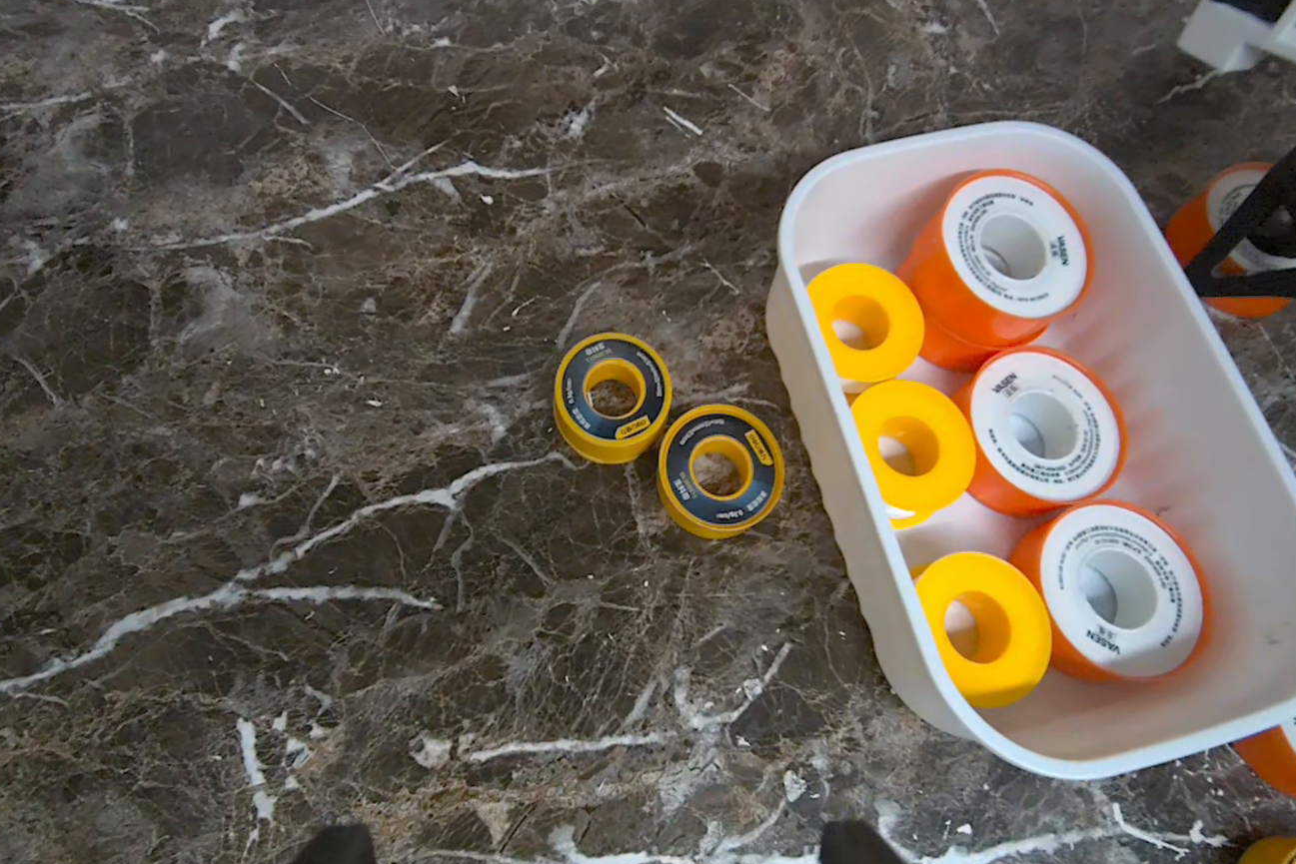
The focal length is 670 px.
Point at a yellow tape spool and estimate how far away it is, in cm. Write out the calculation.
Location: (610, 435)
Opposite edges: (612, 333), (612, 463)
Size in pixels = 463 - 333 = 130 px
Actual size ≈ 5.9 cm
Depth = focal length × actual size / size in pixels = 670 × 5.9 / 130 = 30.4 cm
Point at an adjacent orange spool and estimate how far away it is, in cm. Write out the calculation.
Location: (995, 269)
Opposite edges: (927, 322), (1065, 201)
Size in pixels = √((1065 - 927)² + (322 - 201)²) = 184 px
Actual size ≈ 8.0 cm
Depth = focal length × actual size / size in pixels = 670 × 8.0 / 184 = 29.1 cm
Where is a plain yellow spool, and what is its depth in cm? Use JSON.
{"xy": [975, 581], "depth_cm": 27.8}
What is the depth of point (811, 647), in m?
0.297
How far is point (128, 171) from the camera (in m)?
0.358
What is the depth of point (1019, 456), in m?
0.298
